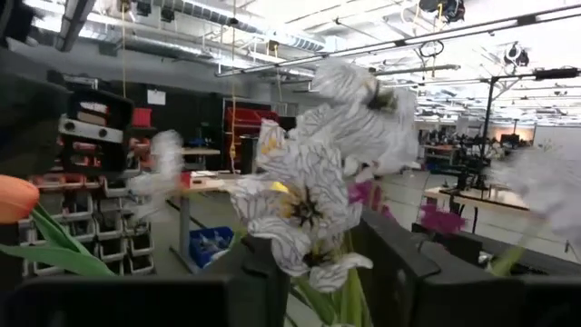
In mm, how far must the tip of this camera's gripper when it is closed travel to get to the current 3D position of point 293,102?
5530

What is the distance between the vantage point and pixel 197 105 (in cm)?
496.9

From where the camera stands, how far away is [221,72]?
532.6 cm

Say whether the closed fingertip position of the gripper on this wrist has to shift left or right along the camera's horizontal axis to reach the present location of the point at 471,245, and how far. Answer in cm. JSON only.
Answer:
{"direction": "right", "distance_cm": 135.8}

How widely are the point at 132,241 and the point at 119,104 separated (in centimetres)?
221.9

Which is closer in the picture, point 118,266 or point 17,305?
point 17,305

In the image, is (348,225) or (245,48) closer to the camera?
(348,225)

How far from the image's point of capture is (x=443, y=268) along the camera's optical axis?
0.06 m

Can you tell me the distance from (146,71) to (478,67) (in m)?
5.34

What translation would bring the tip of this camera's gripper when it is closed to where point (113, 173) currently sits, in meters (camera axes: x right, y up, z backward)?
(-0.144, 0.012, -0.109)

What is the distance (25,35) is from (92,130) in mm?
66

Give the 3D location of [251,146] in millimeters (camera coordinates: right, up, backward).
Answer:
(-350, 164, -2580)

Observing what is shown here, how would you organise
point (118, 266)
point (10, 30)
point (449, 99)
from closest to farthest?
point (10, 30) < point (118, 266) < point (449, 99)

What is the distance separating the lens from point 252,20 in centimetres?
423.5

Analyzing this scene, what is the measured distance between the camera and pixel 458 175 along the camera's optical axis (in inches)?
102.62

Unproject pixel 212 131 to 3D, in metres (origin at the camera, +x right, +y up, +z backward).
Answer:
(-1.374, 0.594, -5.112)

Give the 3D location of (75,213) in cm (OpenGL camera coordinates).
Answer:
(-137.9, -30.4, -185.5)

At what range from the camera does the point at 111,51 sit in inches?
170.99

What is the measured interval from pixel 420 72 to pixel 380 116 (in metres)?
5.58

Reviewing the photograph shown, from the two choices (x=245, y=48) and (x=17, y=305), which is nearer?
(x=17, y=305)

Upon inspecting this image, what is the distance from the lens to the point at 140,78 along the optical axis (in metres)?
4.54

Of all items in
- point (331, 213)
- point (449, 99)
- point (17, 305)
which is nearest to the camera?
point (17, 305)

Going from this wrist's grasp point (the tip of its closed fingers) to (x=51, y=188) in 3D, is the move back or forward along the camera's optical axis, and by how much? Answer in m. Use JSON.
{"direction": "forward", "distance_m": 1.679}

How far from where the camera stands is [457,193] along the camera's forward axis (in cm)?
236.3

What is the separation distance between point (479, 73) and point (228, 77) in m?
4.30

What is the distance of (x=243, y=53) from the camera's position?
17.003 feet

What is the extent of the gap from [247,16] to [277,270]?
4.68 metres
